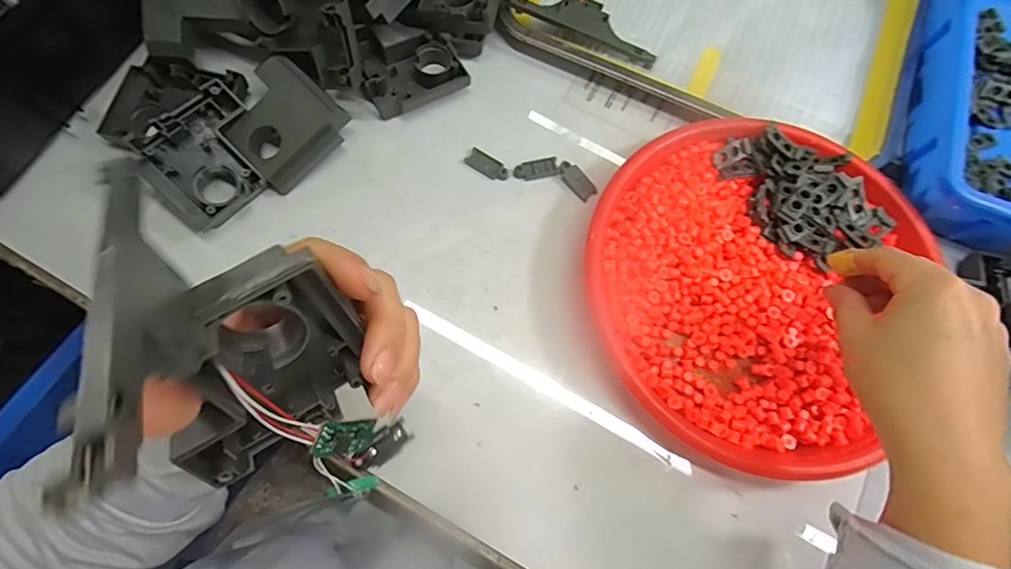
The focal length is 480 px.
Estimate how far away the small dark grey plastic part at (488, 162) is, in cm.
38.0
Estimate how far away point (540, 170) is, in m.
0.38
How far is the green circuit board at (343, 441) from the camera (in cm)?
21.5
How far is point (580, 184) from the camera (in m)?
0.38
